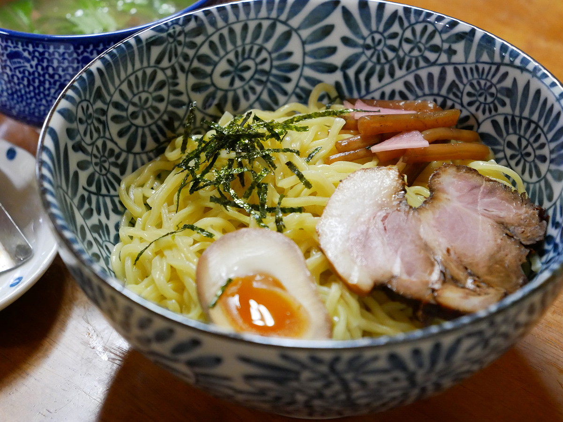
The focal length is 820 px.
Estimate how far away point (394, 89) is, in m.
0.39
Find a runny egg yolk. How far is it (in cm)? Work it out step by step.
Pixel: (262, 306)
Edge pixels: (224, 290), (306, 324)
Apparent size = sqrt((306 - 224)^2 + (324 - 290)^2) = 89 px
True size: about 3.1 cm
Depth = focal length * true size / apparent size = 820 * 3.1 / 89 = 28.6 cm
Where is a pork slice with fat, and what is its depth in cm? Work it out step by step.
Pixel: (376, 236)
Edge pixels: (343, 180), (424, 300)
Apparent size = sqrt((424 - 343)^2 + (300 - 180)^2) = 145 px
True size: about 5.5 cm
Depth = focal length * true size / apparent size = 820 * 5.5 / 145 = 31.1 cm
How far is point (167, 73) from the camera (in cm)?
37.0
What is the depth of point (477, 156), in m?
0.36
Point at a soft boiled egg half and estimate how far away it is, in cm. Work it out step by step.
Pixel: (260, 287)
Edge pixels: (202, 253), (331, 327)
Apparent size = sqrt((331 - 202)^2 + (327 - 253)^2) = 149 px
True size: about 5.3 cm
Depth = focal length * true size / apparent size = 820 * 5.3 / 149 = 29.2 cm
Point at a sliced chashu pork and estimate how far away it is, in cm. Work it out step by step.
Pixel: (430, 237)
Edge pixels: (317, 227), (537, 241)
Apparent size = sqrt((537 - 317)^2 + (241 - 227)^2) = 220 px
True size: about 8.4 cm
Depth = focal length * true size / apparent size = 820 * 8.4 / 220 = 31.3 cm
